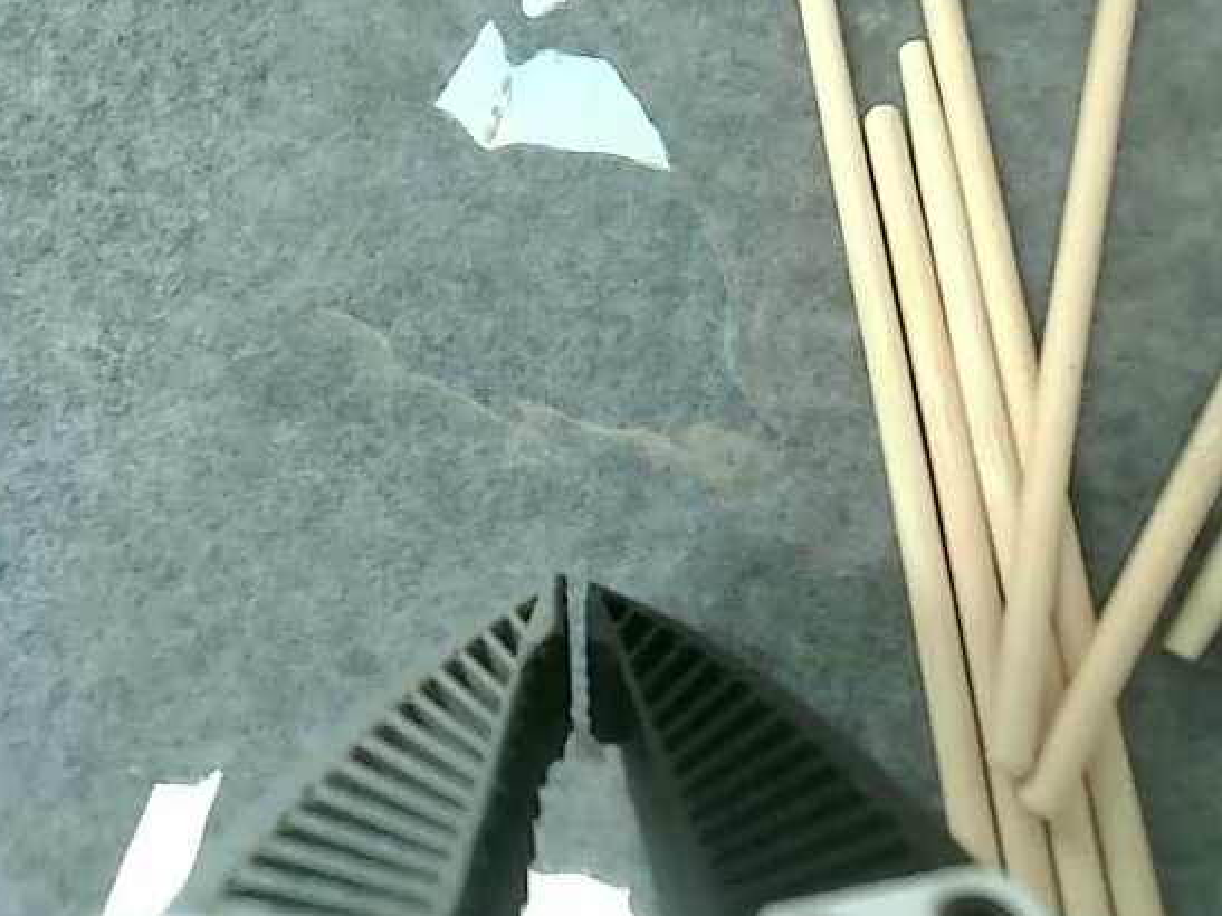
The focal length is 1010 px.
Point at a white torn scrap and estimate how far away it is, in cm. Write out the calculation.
Position in the image: (559, 103)
Edges: (547, 149), (579, 55)
Span in the image = √((579 − 547)² + (149 − 55)²) = 99 px
Physical span ≈ 1.8 cm
Distance from the camera = focal length × physical span ÷ span in the image = 1010 × 1.8 ÷ 99 = 18.4 cm
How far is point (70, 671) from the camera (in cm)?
17.1
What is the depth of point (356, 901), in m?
0.079
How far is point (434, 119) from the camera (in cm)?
18.1
